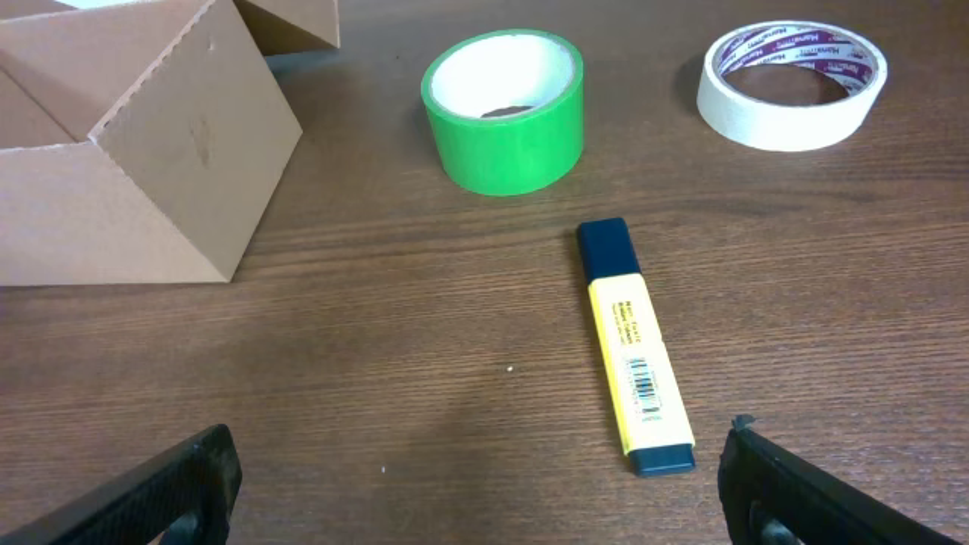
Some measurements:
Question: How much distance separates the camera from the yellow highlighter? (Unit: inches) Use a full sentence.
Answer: Measured from the camera, the yellow highlighter is 7.4 inches away.

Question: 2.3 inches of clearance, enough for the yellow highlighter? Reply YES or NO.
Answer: YES

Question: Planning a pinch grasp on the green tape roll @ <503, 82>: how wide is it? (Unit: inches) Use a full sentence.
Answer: The span of the green tape roll @ <503, 82> from edge to edge is 3.2 inches.

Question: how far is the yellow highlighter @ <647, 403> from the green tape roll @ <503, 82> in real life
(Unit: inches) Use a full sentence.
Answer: Measured in 3D, the distance from the green tape roll @ <503, 82> to the yellow highlighter @ <647, 403> is 8.4 inches.

